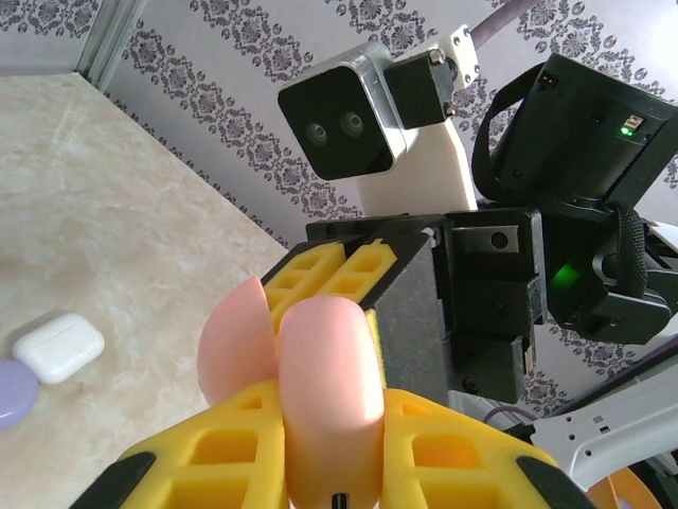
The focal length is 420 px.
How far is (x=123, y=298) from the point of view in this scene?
0.406 m

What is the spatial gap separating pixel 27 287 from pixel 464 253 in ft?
1.197

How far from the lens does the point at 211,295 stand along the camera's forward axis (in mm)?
489

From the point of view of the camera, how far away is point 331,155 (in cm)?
15.8

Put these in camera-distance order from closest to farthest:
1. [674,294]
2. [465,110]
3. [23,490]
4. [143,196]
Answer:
1. [674,294]
2. [23,490]
3. [143,196]
4. [465,110]

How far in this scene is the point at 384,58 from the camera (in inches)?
5.54

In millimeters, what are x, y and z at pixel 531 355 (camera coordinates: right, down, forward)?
(72, 35, 151)

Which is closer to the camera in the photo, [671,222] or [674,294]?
[674,294]

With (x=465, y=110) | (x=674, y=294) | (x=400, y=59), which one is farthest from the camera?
(x=465, y=110)

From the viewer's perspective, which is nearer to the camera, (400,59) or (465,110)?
(400,59)

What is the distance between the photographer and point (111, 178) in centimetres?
51.1

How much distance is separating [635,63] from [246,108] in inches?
21.42

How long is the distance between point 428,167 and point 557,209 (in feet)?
0.242

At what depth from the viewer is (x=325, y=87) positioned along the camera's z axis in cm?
14.3

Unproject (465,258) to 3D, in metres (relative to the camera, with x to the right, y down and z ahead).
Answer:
(0.050, 0.000, 0.155)

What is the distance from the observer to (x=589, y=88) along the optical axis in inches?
6.61

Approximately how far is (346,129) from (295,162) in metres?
0.548

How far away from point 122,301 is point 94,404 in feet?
0.358

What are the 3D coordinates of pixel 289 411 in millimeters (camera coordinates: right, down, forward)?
(-7, 27, 73)

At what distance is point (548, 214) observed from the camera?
197 mm

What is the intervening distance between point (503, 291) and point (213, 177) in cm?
65.3

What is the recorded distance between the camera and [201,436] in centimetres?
6.9
